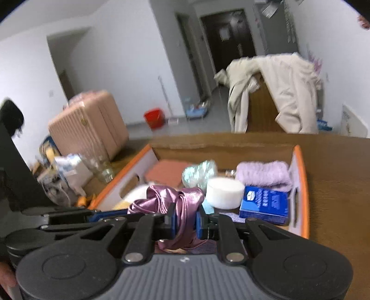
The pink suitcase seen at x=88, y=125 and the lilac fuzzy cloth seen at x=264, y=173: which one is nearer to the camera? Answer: The lilac fuzzy cloth
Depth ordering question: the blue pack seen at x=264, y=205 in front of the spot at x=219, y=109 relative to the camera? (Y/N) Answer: Y
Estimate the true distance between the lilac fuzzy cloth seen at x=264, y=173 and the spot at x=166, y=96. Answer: Approximately 270.3 centimetres
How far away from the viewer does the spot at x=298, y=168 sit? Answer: Approximately 22.3 centimetres
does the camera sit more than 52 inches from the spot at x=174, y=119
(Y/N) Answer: Y
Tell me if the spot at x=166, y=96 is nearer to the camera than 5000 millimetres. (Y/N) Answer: Y
